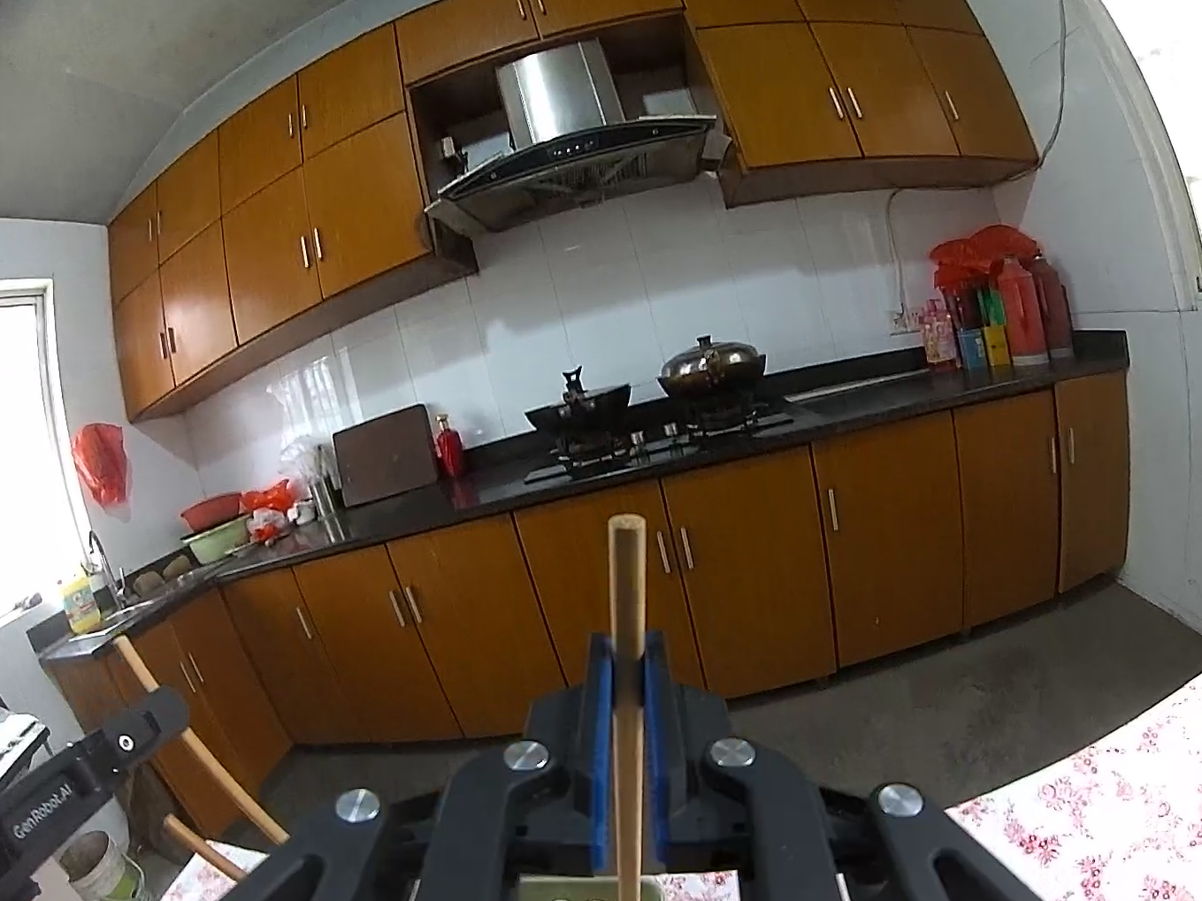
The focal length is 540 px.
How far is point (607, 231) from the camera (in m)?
1.638
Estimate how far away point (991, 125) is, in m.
1.103
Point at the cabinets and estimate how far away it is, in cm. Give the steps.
Location: (743, 576)
Edges: (686, 590), (826, 559)
Span in pixels = √((826 - 686)² + (590 - 559)²) = 143 px
True span ≈ 36.6 cm
Depth = focal length × true span / span in pixels = 540 × 36.6 / 143 = 138.2 cm
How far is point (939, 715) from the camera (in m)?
1.155
